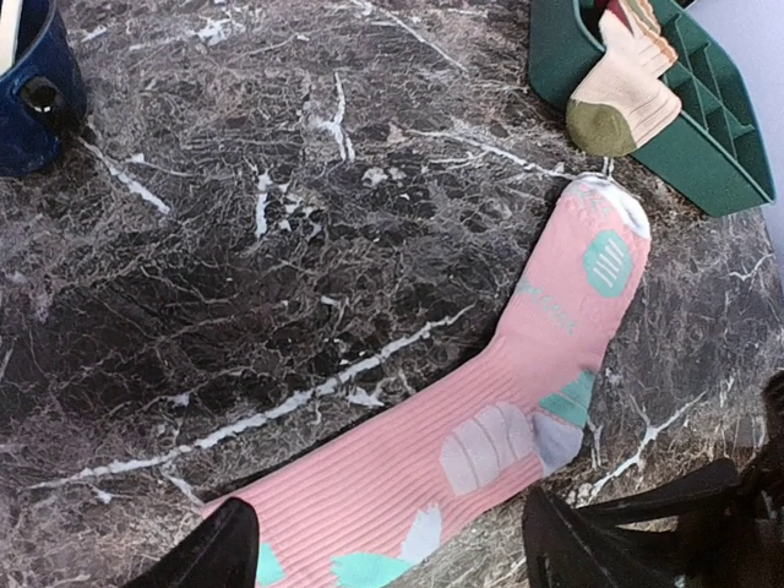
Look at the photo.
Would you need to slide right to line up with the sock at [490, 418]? Yes
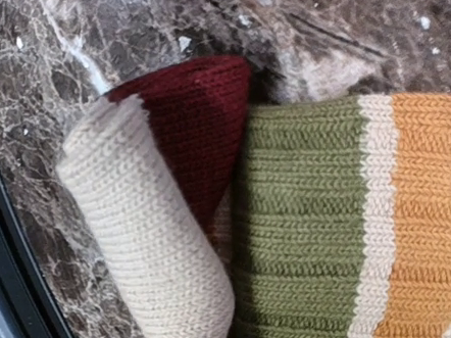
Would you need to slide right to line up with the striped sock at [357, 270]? Yes
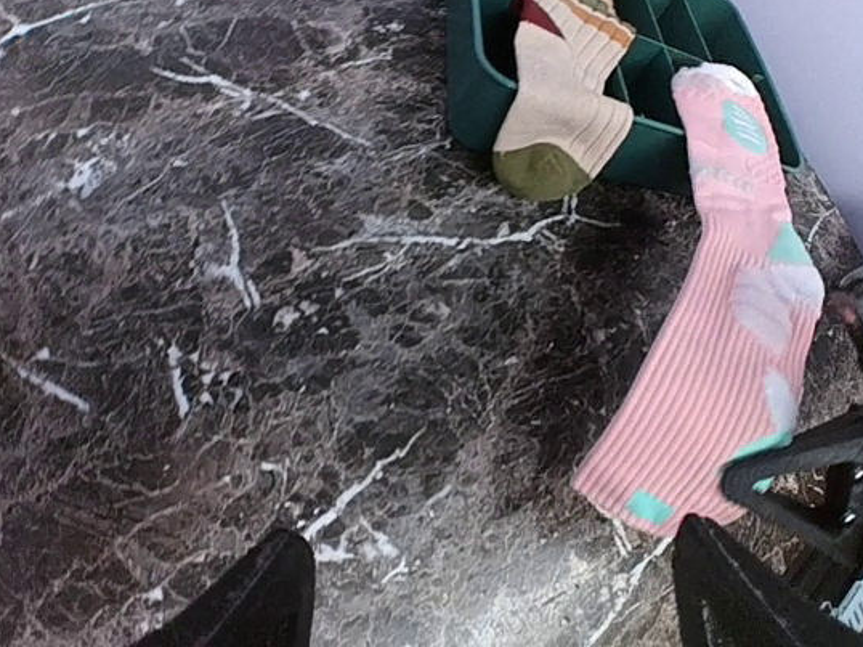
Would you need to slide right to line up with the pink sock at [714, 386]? Yes
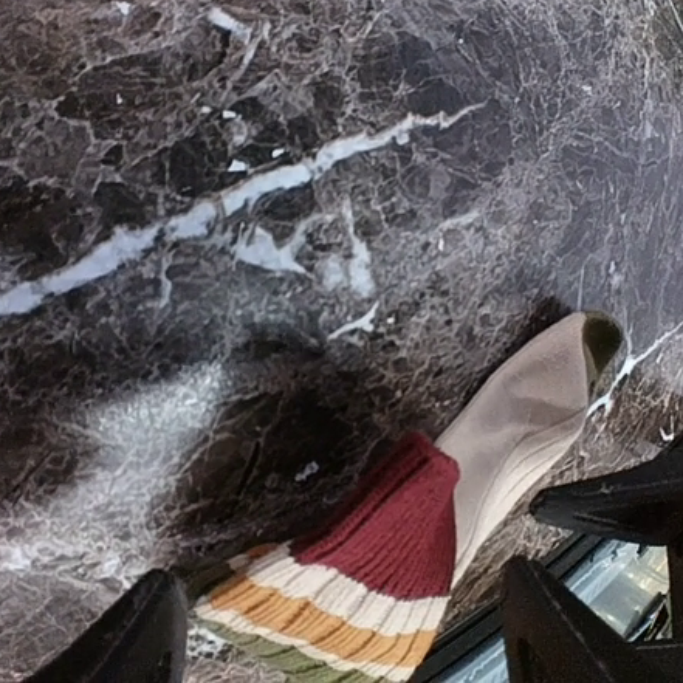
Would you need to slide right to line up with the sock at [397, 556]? Yes
